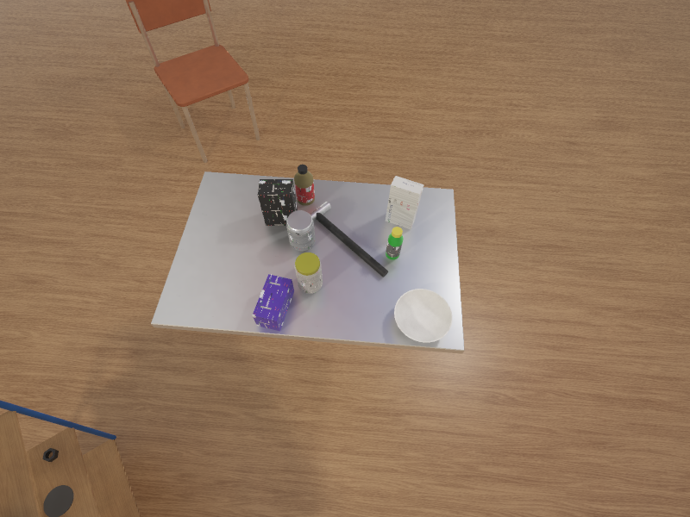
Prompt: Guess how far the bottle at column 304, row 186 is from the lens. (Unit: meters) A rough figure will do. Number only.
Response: 1.3

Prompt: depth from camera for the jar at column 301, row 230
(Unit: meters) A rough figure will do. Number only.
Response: 1.2

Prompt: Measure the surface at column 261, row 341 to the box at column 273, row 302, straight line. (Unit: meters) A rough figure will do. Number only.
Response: 1.0

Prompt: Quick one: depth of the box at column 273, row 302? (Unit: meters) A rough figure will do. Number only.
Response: 1.1

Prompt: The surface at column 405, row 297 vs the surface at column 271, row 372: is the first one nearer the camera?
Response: yep

